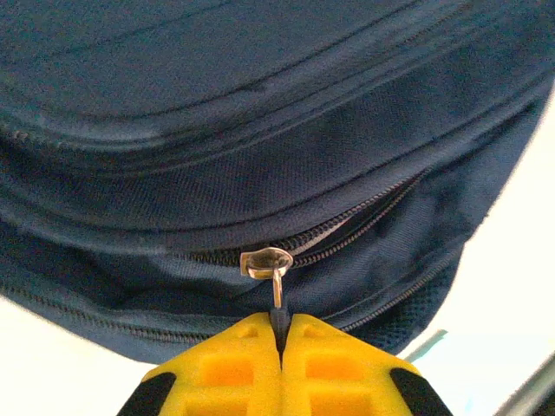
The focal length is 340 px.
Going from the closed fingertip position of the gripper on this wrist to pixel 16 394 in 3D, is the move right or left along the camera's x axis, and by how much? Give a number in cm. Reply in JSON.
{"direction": "left", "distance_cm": 13.6}

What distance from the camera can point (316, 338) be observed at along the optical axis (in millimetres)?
78

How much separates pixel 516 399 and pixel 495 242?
0.171 metres

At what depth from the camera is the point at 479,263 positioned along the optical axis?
328mm

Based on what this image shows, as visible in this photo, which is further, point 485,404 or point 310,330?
point 485,404

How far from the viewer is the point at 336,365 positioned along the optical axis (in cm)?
7.2

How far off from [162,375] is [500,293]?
0.377 meters

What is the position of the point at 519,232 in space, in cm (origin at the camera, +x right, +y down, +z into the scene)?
(25.3, 2.6, 35.4)

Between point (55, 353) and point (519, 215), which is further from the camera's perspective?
point (519, 215)

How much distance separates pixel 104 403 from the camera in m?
0.191

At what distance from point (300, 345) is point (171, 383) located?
0.091ft

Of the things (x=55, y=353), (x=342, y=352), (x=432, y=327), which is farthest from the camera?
(x=432, y=327)

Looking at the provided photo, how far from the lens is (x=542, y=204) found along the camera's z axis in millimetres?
372

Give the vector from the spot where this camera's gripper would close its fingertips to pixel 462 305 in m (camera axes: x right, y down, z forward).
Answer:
(0.172, 0.057, 0.224)

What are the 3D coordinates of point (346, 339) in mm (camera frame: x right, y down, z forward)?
(15, 29, 75)

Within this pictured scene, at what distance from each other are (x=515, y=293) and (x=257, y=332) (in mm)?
375

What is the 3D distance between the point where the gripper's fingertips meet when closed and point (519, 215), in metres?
0.364

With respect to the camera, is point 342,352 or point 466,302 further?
point 466,302

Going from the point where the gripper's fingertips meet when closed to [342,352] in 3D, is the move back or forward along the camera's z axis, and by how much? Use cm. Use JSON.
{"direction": "back", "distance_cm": 2.2}

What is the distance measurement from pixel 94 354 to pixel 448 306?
11.25 inches

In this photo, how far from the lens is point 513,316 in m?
0.352

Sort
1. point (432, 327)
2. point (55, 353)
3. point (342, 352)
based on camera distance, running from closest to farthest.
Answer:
point (342, 352), point (55, 353), point (432, 327)

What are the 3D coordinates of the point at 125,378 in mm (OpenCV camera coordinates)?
(-88, 99, 195)

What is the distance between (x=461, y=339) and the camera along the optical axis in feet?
1.043

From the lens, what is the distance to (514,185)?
351 mm

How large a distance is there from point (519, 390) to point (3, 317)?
456 millimetres

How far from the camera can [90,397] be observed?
0.617 ft
